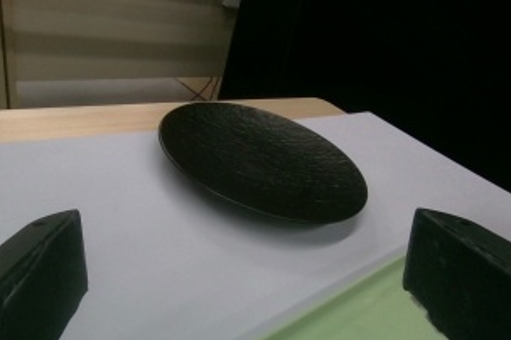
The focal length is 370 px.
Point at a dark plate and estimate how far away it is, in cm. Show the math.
Position in the image: (247, 154)
Edge pixels: (160, 123), (365, 200)
Span in pixels = √((365 - 160)² + (200 - 123)²) = 219 px
Actual span ≈ 20.5 cm
Depth = focal length · actual span / span in pixels = 370 · 20.5 / 219 = 34.6 cm
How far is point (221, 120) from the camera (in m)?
0.41
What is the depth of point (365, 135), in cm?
53.5
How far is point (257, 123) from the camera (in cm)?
42.7
